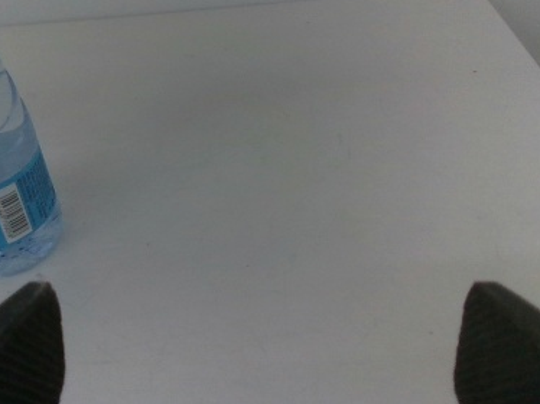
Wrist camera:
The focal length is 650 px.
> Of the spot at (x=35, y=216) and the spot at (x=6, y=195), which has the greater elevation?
It's the spot at (x=6, y=195).
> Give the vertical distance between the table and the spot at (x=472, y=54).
It's 0.0 cm up.
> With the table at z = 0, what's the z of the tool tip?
I'd estimate 15.1 cm.
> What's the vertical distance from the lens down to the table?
It's 24.6 cm up.
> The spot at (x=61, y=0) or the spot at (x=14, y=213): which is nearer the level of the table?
The spot at (x=61, y=0) is lower.
